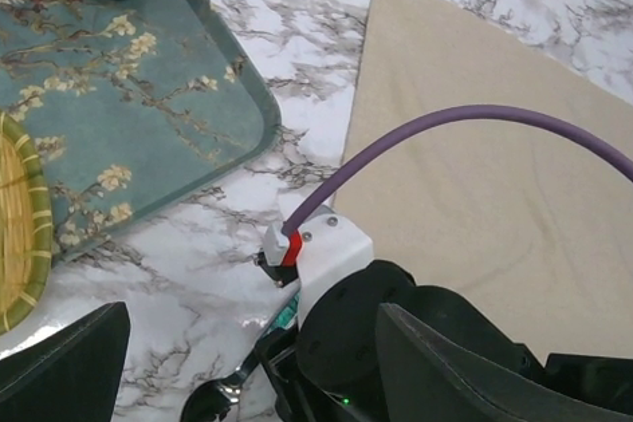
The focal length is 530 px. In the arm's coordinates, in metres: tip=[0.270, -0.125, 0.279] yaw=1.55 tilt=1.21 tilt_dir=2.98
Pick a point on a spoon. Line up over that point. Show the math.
Spoon: at (211, 409)
Going straight down, the gripper lands at: (137, 381)
Gap right in the image ≈ 0.049 m
Gap up in the image ≈ -0.020 m
Image right, in the arm's axes = (cos(yaw), sin(yaw)) = (cos(1.55), sin(1.55)) = (0.021, 1.000)
Image up, in the arm's axes = (-sin(yaw), cos(yaw)) = (-1.000, 0.021)
Move = gap right × image right + gap up × image up = 0.049 × (0.021, 1.000) + (-0.020) × (-1.000, 0.021) = (0.021, 0.049) m
Goal = tip + move = (0.270, -0.125) + (0.021, 0.049) = (0.291, -0.076) m
Distance to move = √(0.021² + 0.049²) = 0.053 m
Lined up before moving (within 0.02 m)? 0.053 ≥ 0.02, so no
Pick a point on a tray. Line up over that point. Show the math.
Tray: at (140, 98)
Going straight down, the gripper lands at: (137, 381)
Gap right in the image ≈ -0.017 m
Gap up in the image ≈ 0.228 m
Image right, in the arm's axes = (cos(yaw), sin(yaw)) = (cos(1.55), sin(1.55)) = (0.021, 1.000)
Image up, in the arm's axes = (-sin(yaw), cos(yaw)) = (-1.000, 0.021)
Move = gap right × image right + gap up × image up = -0.017 × (0.021, 1.000) + 0.228 × (-1.000, 0.021) = (-0.228, -0.012) m
Goal = tip + move = (0.270, -0.125) + (-0.228, -0.012) = (0.042, -0.137) m
Distance to move = √((-0.228)² + (-0.012)²) = 0.228 m
Lined up before moving (within 0.02 m)? 0.228 ≥ 0.02, so no
